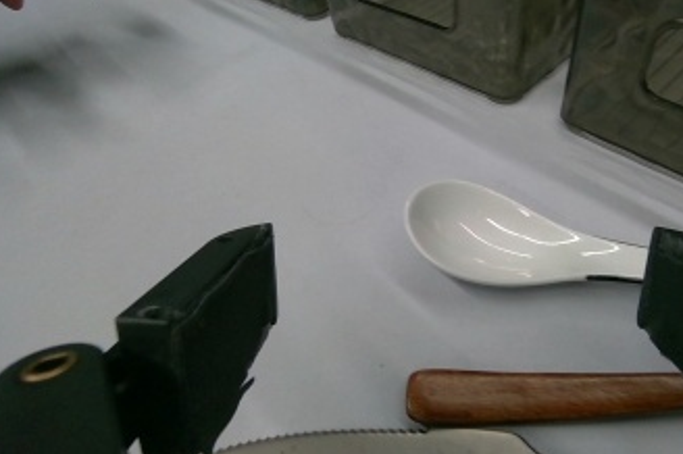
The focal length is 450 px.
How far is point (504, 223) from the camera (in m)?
0.170
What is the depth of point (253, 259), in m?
0.080
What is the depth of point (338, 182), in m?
0.213
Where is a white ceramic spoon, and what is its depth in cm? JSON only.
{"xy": [492, 236], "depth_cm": 16.9}
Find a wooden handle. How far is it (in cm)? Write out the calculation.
Location: (548, 396)
Opposite edges: (553, 373), (553, 419)
Size in pixels = 419 − 373 = 46 px
Real size ≈ 1.3 cm
Distance from the camera = focal length × real size / size in pixels = 450 × 1.3 / 46 = 12.7 cm
